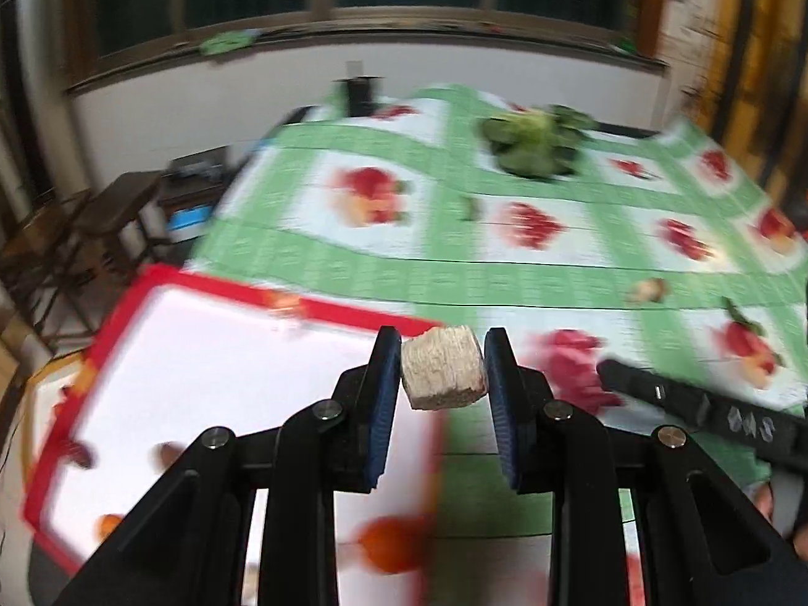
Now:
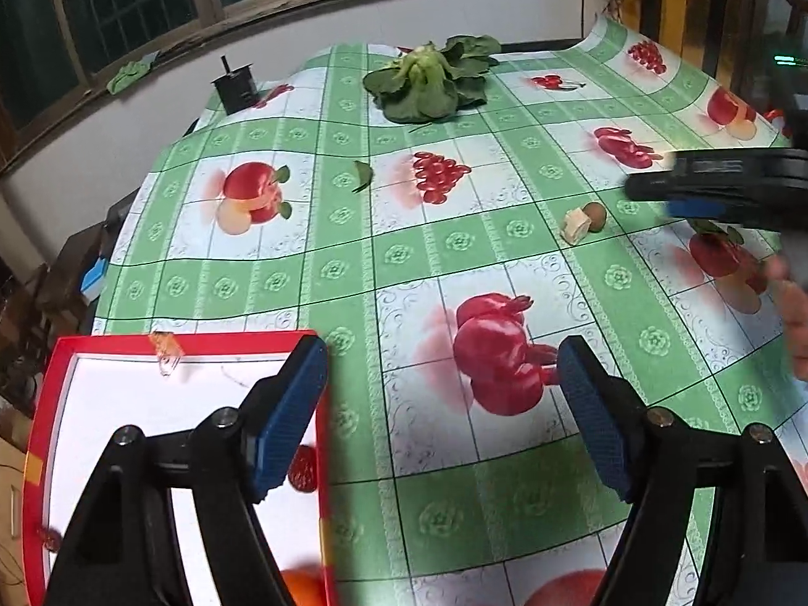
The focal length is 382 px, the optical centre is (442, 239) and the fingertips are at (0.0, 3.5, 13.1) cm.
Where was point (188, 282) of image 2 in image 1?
[301, 254]
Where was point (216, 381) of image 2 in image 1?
[326, 348]
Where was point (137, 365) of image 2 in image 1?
[240, 313]
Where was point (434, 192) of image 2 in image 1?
[532, 240]
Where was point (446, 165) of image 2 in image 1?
[544, 219]
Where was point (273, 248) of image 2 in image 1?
[387, 248]
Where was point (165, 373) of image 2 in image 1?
[276, 327]
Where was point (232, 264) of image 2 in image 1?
[347, 251]
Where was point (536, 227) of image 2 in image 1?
[611, 287]
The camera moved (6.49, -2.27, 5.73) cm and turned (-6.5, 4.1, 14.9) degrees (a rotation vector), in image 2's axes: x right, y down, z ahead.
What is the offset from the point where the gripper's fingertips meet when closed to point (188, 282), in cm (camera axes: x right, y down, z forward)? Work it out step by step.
In image 1: (301, 254)
Lens distortion: too large to triangulate
Depth: about 26.8 cm
Right of the camera: about -21.4 cm
Down from the camera: about 3.6 cm
Offset = (right, down, depth) - fingertips = (-21.4, 3.6, 26.8) - (0.0, 3.5, 13.1) = (-21.4, 0.1, 13.7) cm
Would the fingertips close on that exact spot? no
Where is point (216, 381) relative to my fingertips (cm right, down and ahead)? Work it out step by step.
In image 1: (326, 348)
Lens distortion: too large to triangulate
Depth: about 20.7 cm
Right of the camera: about -14.9 cm
Down from the camera: about 9.4 cm
Offset = (right, down, depth) - fingertips = (-14.9, 9.4, 20.7) - (0.0, 3.5, 13.1) = (-14.9, 5.9, 7.6) cm
Would the fingertips close on that exact spot? no
